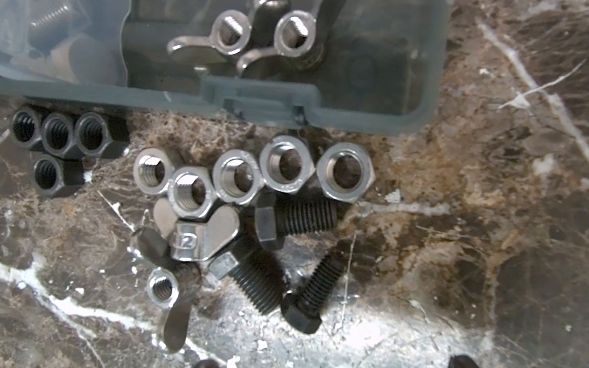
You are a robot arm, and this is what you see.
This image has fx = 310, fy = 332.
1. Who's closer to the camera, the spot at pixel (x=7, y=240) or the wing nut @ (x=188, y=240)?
the wing nut @ (x=188, y=240)
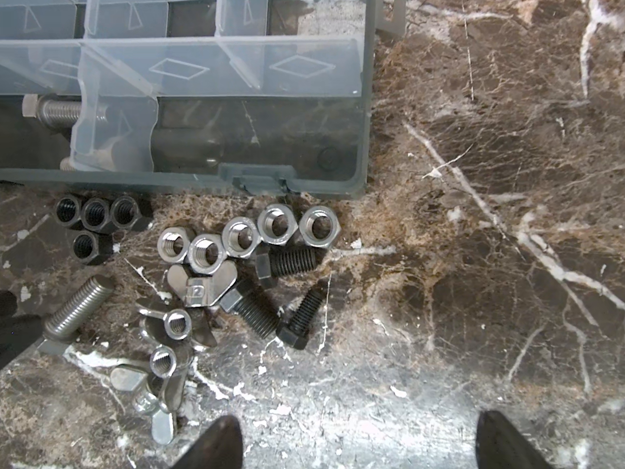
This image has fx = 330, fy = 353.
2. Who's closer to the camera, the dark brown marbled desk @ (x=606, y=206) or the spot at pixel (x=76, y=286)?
the dark brown marbled desk @ (x=606, y=206)
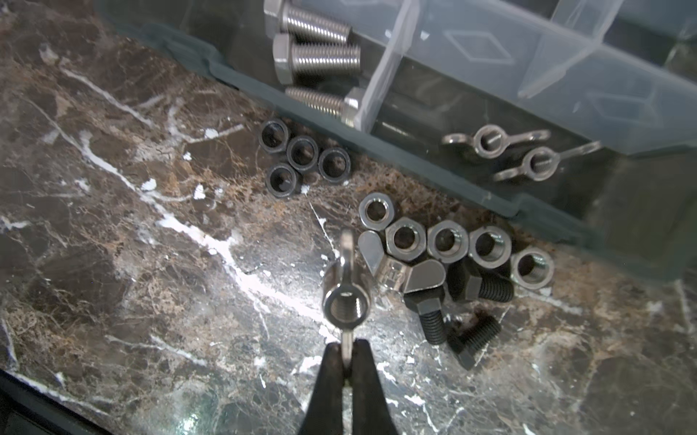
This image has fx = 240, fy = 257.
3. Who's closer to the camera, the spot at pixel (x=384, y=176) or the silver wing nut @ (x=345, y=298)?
the silver wing nut @ (x=345, y=298)
